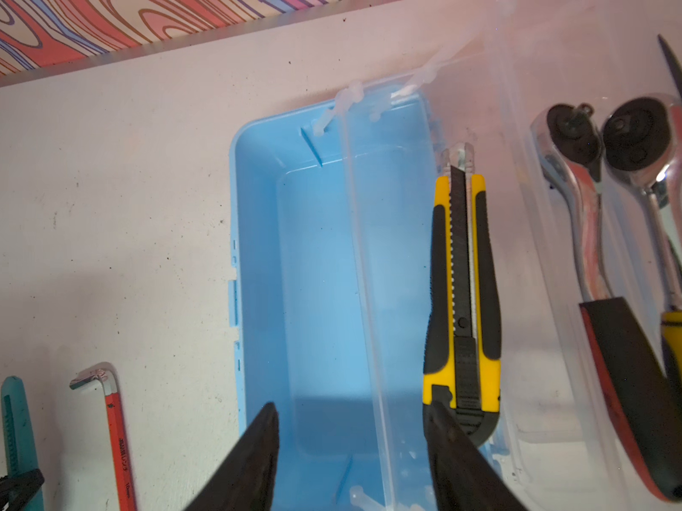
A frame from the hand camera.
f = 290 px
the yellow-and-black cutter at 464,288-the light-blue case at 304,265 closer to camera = The yellow-and-black cutter.
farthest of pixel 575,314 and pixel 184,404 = Pixel 184,404.
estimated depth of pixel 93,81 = 0.400 m.
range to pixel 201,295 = 0.300 m.
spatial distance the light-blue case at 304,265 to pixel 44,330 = 0.332 m.
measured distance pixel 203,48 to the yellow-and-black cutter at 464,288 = 0.407 m.
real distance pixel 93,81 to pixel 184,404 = 0.424 m.
